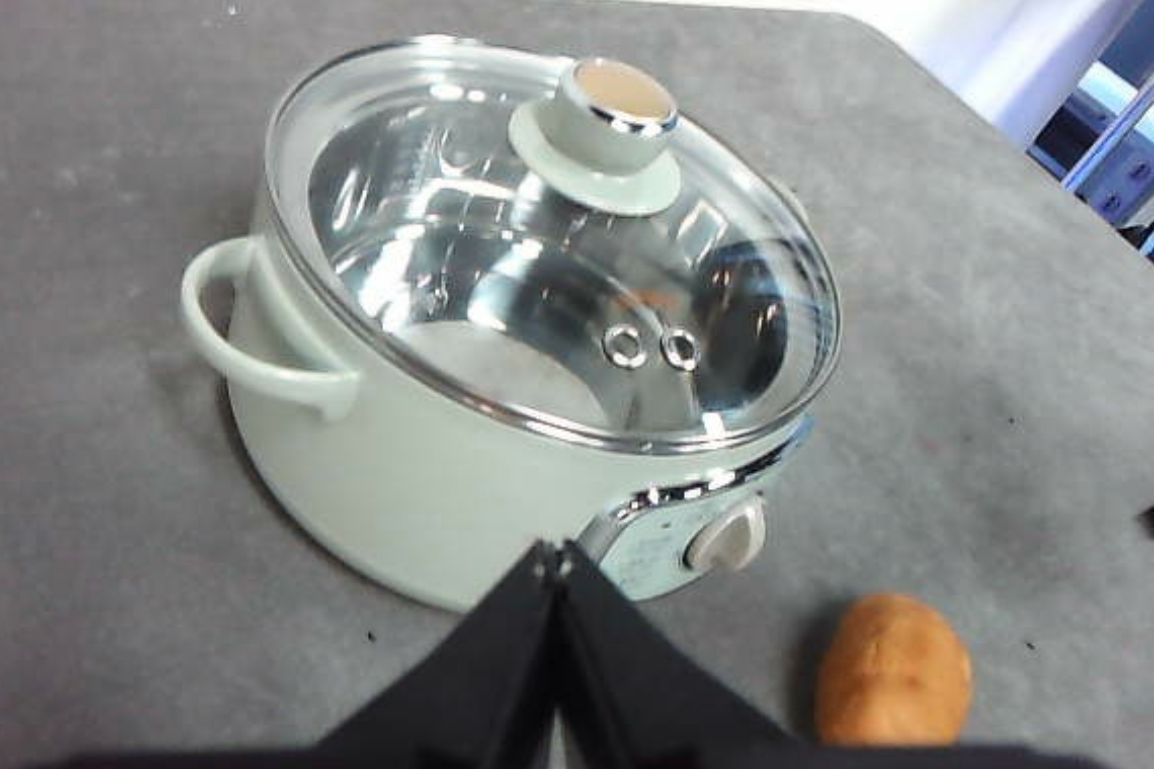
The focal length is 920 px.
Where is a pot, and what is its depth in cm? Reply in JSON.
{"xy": [531, 314], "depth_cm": 48.2}
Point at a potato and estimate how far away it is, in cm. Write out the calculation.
Position in the image: (895, 666)
Endpoints: (820, 668), (970, 668)
Size in the image = 970 − 820 = 150 px
Real size ≈ 6.4 cm
Distance = focal length × real size / size in the image = 920 × 6.4 / 150 = 39.3 cm
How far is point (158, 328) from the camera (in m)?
0.440
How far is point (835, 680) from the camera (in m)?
0.398
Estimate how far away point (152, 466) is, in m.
0.389
